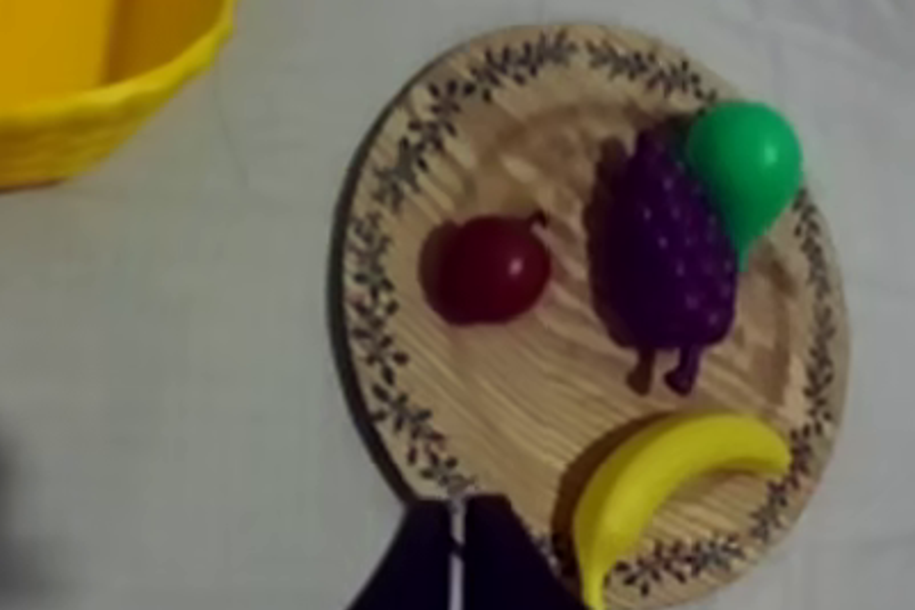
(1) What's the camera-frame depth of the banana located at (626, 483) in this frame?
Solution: ~16.1 in
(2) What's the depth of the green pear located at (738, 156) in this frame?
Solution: ~17.5 in
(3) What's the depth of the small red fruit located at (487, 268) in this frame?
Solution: ~15.6 in
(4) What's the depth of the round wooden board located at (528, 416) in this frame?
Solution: ~17.2 in
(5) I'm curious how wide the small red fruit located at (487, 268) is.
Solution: ~2.2 in
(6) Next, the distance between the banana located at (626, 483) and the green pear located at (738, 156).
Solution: ~7.1 in
